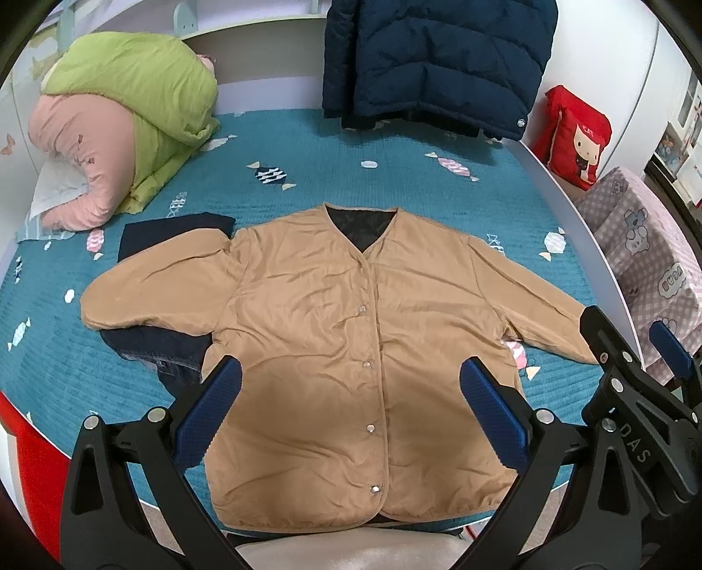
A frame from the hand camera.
**Question:** checking depth order, pixel (520, 178) or pixel (515, 382) nearer the camera? Return JSON.
**Answer:** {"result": "pixel (515, 382)"}

**Question:** Between pixel (481, 131) and pixel (138, 192), what's closest to the camera? Return JSON.
**Answer:** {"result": "pixel (138, 192)"}

**Question:** At what distance from the camera does pixel (173, 321) appear? Answer in inches. Return JSON.
**Answer:** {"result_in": 13.6}

**Question:** Estimate depth: pixel (294, 156). Answer in inches. Return JSON.
**Answer:** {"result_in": 25.9}

**Question:** Pixel (294, 156) is how far from pixel (138, 192)? Answer in inches. Return JSON.
**Answer:** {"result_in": 17.2}

**Question:** Depth of pixel (406, 171) from the viewer? Answer in inches. Return JSON.
**Answer:** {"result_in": 25.6}

**Question:** Estimate the true distance between pixel (520, 178) and pixel (173, 321). Answer in inches. Return JSON.
**Answer:** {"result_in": 38.5}

**Question:** Tell me how far it is between pixel (406, 171) and pixel (481, 131). Answer in inches. Return JSON.
**Answer:** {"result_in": 19.9}

